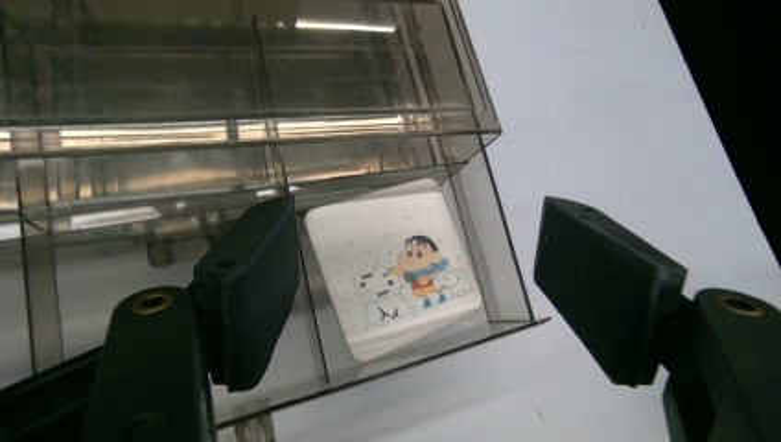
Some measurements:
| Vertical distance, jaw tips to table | 116 mm |
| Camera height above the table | 214 mm |
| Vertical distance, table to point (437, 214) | 76 mm |
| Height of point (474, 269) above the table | 72 mm |
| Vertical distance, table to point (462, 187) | 82 mm |
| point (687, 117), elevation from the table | 0 mm |
